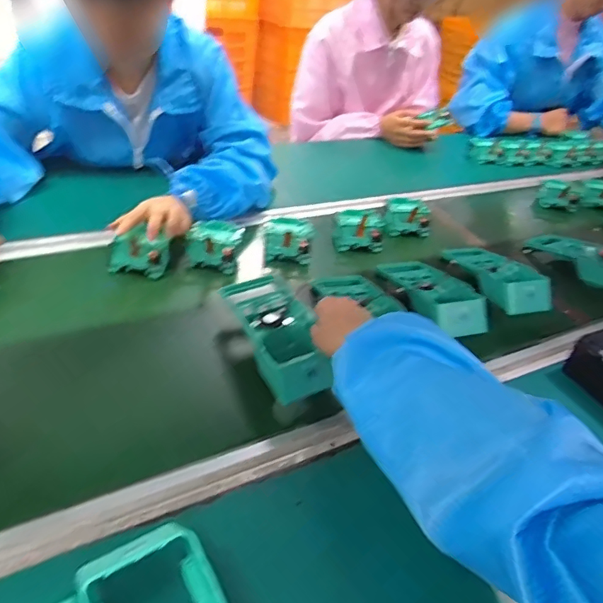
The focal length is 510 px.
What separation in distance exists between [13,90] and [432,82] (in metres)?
1.024

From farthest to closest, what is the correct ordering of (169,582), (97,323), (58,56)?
(58,56) > (97,323) > (169,582)

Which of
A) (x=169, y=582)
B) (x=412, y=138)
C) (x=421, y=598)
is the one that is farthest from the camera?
(x=412, y=138)

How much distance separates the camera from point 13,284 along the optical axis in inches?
25.71

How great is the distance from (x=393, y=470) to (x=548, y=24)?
132.9 cm

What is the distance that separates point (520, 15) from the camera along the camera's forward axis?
1.292 m

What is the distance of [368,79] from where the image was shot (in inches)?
51.42

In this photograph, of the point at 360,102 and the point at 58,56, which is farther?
the point at 360,102

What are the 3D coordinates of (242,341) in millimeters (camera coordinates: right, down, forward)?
(-73, 50, 627)

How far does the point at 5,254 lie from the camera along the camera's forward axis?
678 mm

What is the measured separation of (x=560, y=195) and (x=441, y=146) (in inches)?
11.75

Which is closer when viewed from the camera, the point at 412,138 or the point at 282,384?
the point at 282,384

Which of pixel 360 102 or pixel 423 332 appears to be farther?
pixel 360 102

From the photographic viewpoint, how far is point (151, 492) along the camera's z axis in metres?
0.449

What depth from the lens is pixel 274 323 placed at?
2.041ft

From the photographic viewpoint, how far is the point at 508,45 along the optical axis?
136.1 centimetres

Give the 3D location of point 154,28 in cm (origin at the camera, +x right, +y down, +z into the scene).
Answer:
(-23.7, -44.1, 81.6)

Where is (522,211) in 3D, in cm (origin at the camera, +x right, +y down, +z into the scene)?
(47.3, -19.2, 108.1)

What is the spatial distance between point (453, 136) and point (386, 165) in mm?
174

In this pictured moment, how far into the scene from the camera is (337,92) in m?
1.261

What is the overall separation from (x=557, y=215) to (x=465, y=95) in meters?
0.532

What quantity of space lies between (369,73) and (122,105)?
2.265 ft

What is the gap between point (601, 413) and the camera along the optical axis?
24.25 inches
